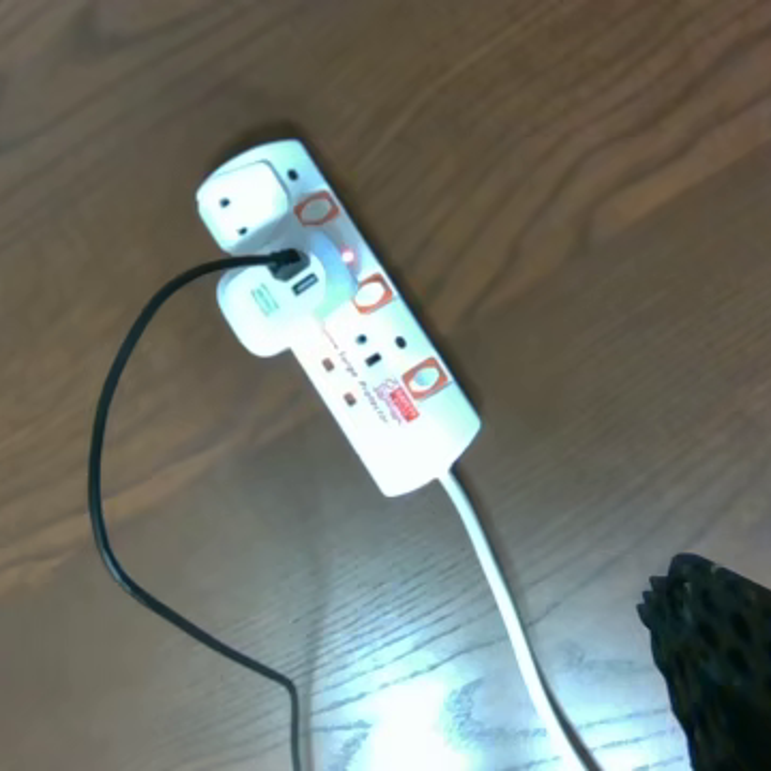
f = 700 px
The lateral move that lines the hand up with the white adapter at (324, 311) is 2 cm right.
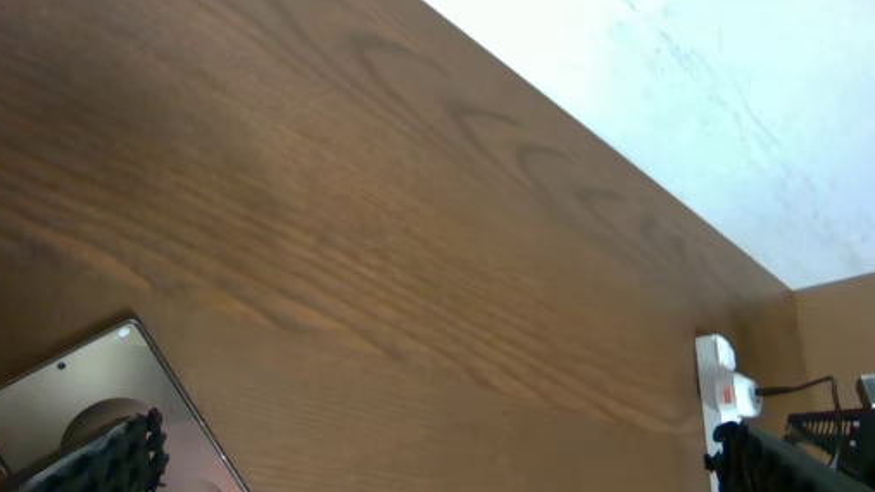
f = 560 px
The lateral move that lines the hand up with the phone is 17 cm left.
